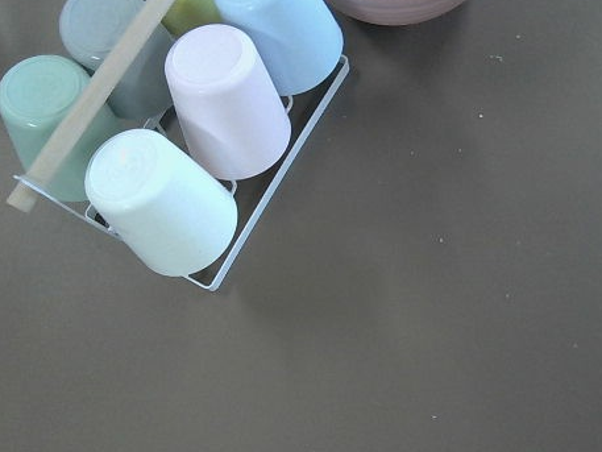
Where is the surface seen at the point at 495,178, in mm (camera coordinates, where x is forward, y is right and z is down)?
(477, 154, -38)

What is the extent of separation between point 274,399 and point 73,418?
16.3cm

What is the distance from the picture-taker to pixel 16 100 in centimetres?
36.9

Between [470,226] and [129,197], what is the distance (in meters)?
0.267

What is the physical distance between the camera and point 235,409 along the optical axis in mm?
471

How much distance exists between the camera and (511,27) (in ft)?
1.660

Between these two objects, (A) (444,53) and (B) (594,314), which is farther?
(A) (444,53)

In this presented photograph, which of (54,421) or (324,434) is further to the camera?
(54,421)

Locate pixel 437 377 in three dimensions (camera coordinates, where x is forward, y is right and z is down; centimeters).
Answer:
(44.9, 10.2, 11.2)

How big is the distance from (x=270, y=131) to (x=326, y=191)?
0.423 ft

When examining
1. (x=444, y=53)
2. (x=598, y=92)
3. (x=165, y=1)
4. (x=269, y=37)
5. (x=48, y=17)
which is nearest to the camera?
(x=165, y=1)

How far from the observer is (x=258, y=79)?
0.355 metres

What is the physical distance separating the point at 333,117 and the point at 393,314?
17.0 cm

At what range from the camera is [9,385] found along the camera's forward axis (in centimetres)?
51.1

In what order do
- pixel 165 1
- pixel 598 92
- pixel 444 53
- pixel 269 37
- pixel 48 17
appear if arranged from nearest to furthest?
pixel 165 1, pixel 269 37, pixel 598 92, pixel 444 53, pixel 48 17

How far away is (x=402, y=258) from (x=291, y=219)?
95mm

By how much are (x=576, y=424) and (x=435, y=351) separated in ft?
0.362

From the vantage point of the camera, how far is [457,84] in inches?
19.81

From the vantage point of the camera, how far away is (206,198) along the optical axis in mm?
356

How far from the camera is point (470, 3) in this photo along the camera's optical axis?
1.695ft

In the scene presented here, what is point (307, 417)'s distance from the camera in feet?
1.510

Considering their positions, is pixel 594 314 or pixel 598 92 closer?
pixel 594 314

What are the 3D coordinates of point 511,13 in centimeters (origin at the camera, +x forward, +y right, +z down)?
(50.9, 17.8, -17.9)
